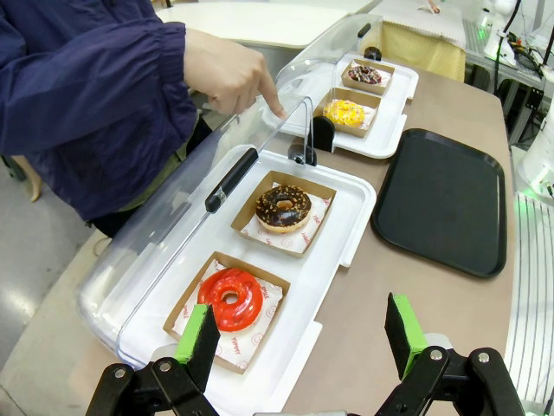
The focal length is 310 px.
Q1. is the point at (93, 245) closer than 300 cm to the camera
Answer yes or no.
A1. Yes

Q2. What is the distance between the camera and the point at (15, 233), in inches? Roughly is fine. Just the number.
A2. 67

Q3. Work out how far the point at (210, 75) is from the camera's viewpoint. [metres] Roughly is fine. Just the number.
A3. 0.31

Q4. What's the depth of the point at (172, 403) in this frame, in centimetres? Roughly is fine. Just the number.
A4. 8

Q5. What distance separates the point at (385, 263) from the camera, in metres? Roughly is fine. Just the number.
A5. 0.48

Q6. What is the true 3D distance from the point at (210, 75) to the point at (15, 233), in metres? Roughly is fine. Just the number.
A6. 2.30

